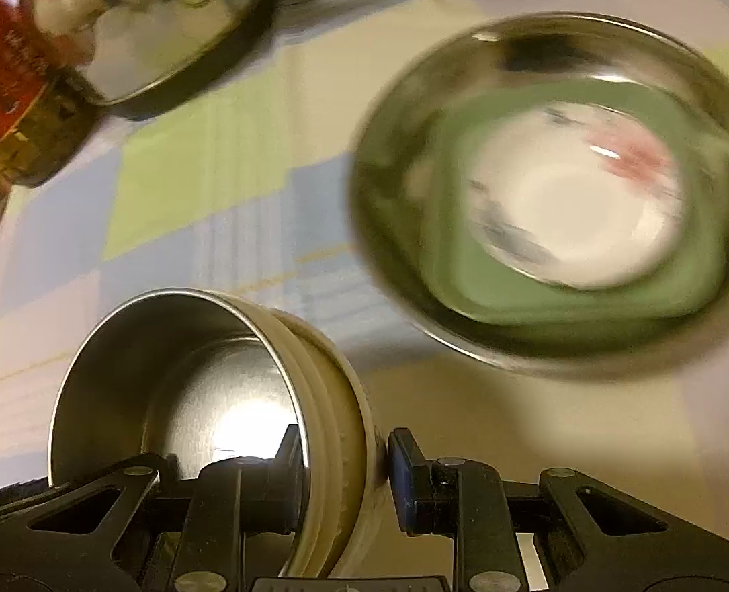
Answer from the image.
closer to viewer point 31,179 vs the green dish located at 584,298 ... green dish located at 584,298
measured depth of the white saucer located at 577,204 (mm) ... 228
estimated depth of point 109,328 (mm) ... 154
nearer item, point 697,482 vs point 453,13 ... point 697,482
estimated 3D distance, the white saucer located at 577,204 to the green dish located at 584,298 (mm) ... 51
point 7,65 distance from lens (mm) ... 368
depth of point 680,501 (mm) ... 163
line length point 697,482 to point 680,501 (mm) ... 11
